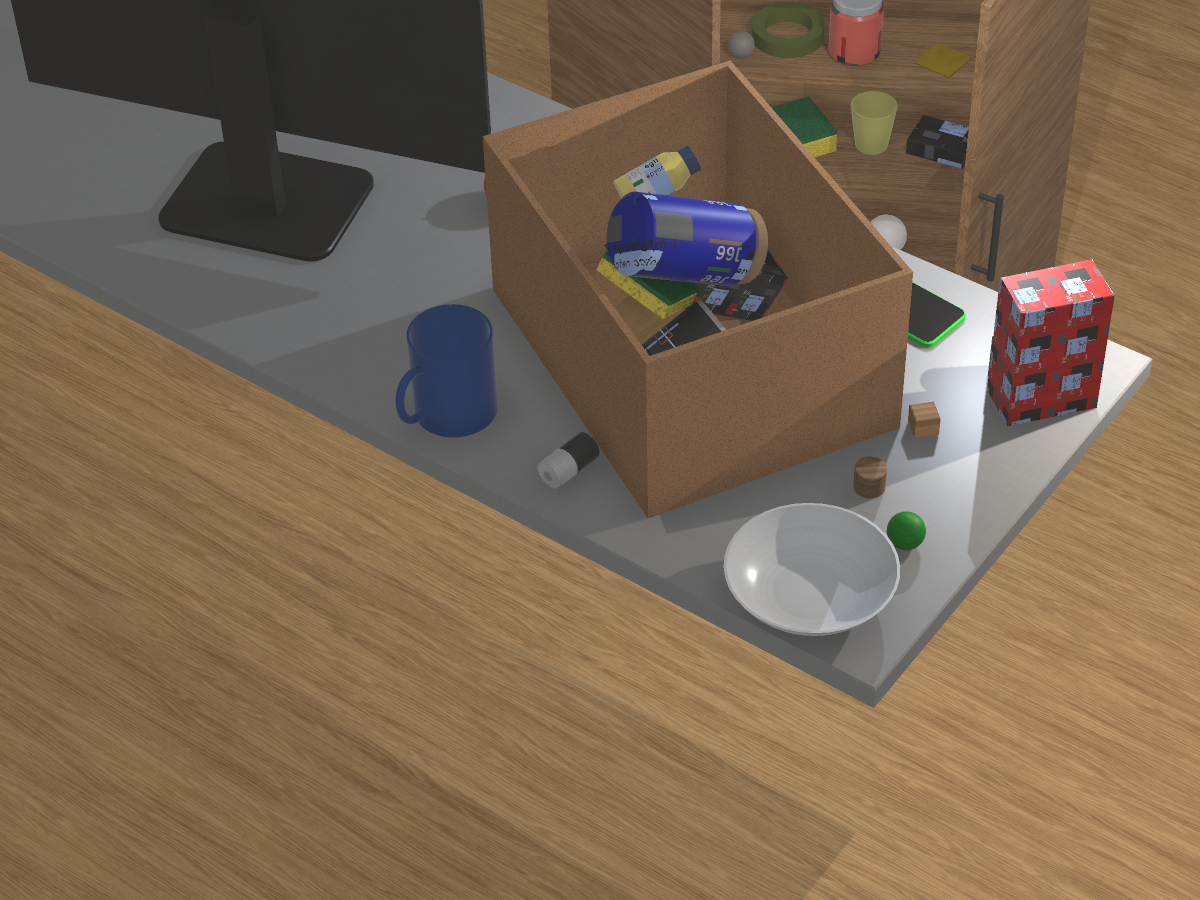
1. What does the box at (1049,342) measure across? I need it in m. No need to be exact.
0.1
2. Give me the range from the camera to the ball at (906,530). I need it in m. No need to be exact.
2.6
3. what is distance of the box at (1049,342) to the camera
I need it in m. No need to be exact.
2.7
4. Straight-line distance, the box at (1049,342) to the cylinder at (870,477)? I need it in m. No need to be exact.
0.2
